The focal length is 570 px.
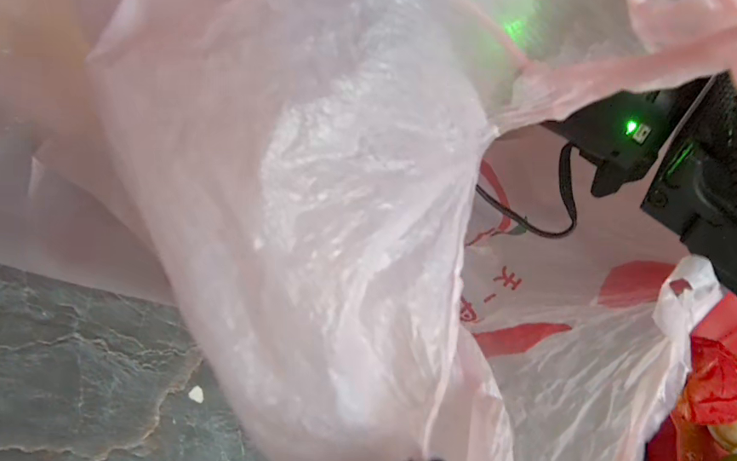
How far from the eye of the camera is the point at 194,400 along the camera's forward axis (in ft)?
0.839

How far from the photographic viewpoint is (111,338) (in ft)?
0.795

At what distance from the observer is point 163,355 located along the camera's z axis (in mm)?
252

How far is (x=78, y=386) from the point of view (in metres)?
0.231

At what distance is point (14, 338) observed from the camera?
22.3 cm

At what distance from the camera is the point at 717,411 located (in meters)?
0.451

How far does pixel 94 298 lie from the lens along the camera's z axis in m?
0.242
